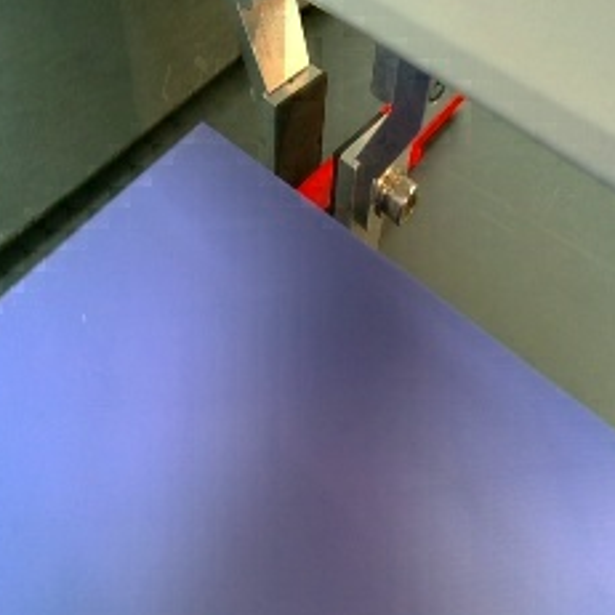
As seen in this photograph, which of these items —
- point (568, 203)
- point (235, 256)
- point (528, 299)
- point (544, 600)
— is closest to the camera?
point (544, 600)

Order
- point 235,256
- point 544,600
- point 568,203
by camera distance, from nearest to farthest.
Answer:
point 544,600 < point 235,256 < point 568,203

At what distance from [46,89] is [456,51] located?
0.150 m

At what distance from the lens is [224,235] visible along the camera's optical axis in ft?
0.263

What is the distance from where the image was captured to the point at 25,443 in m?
0.061

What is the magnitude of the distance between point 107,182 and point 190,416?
135 millimetres

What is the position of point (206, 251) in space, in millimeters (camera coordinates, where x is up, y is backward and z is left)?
(8, -78, 19)

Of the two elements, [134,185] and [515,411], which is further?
[134,185]

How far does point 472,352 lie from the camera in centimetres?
6.8

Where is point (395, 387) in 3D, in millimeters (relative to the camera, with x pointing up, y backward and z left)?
(-9, -66, -14)

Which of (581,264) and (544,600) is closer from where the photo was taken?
(544,600)

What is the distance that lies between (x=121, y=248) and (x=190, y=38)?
13.2 centimetres

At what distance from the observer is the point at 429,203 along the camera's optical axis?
16.3cm

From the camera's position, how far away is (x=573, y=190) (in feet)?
0.544

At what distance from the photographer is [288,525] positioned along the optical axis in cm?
5.6

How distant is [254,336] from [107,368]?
2.4 cm

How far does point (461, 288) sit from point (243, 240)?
9.1cm

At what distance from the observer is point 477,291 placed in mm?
143

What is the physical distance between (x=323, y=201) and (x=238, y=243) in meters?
0.069

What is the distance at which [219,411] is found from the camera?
0.064 m

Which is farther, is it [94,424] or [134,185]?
[134,185]

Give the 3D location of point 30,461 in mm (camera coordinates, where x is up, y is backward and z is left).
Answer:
(-17, -60, 41)

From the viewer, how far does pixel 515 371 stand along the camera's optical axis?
67 mm
